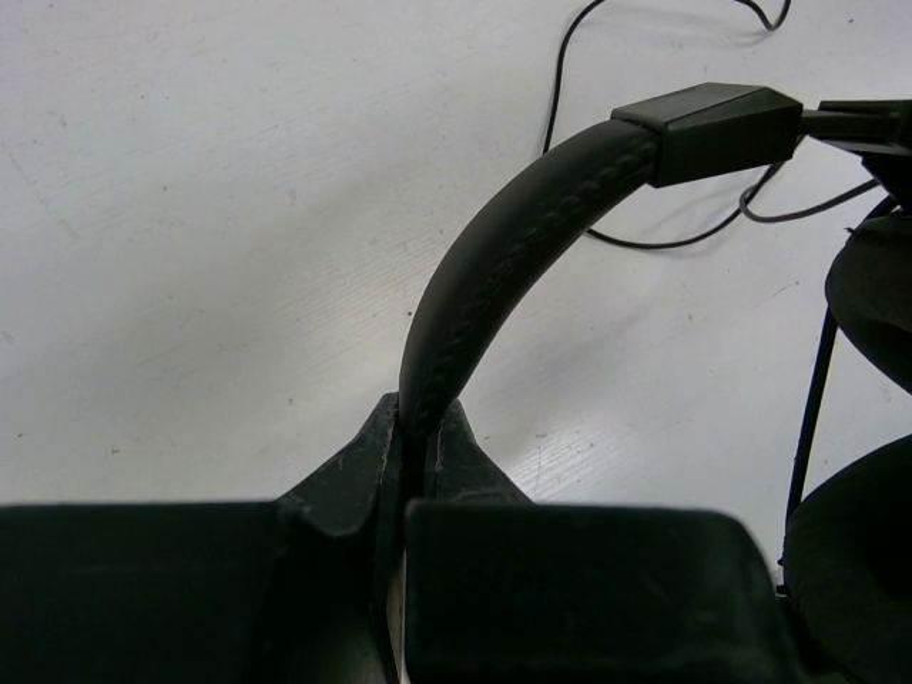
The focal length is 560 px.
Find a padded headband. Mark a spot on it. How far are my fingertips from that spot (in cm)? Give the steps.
Where the fingertips would meet: pixel (425, 410), depth ≈ 14.9 cm
Padded headband: pixel (536, 217), depth ≈ 9.7 cm
Ahead = object depth − fingertip depth = 9.7 − 14.9 = -5.2 cm
Right of the fingertips ≈ 2.1 cm
Down from the fingertips ≈ -3.9 cm
Total distance = √(ahead² + right² + down²) = √((-5.2)² + 2.1² + (-3.9)²) = 6.8 cm
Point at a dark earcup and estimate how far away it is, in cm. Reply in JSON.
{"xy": [869, 281], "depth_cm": 11.3}
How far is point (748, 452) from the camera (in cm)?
36.0
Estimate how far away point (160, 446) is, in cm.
30.0
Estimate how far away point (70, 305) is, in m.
0.297
